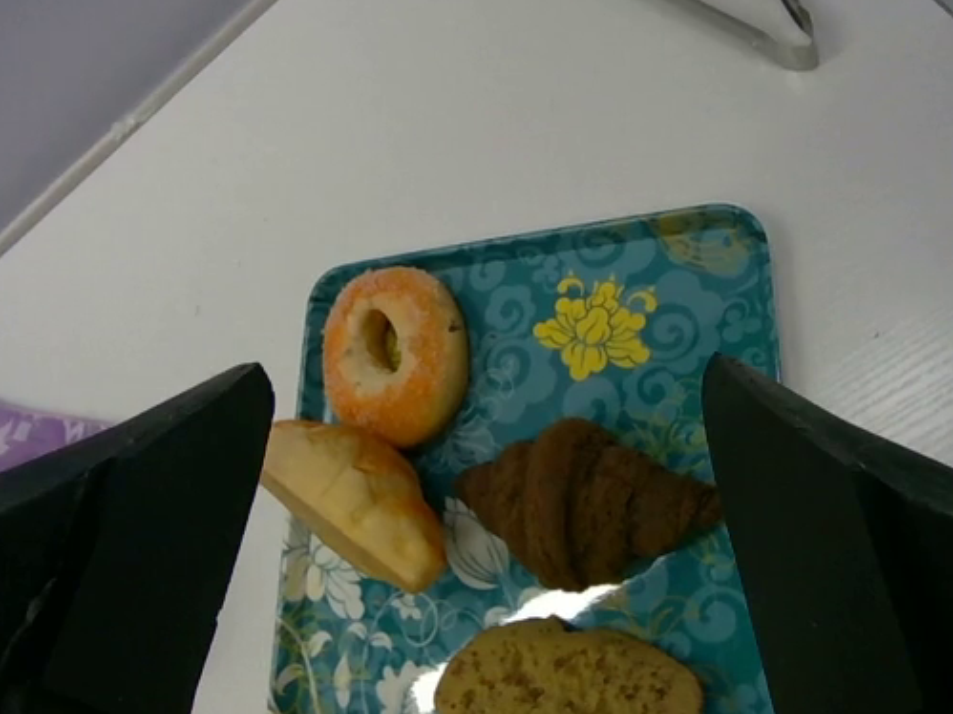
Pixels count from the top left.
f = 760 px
need to line the fingers up with the small round bun at (396, 350), which way, left or right?
(A) left
(B) right
Answer: (A)
Align with the teal tray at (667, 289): left or right?
(A) right
(B) left
Answer: (A)
What's the sideways correction so the jaws line up with the bread at (528, 676)?
Answer: 1.2 cm to the right
Would a 8 cm advance of the TCP along its approach vector fall short of the small round bun at (396, 350)?
(A) Yes
(B) No
Answer: (A)
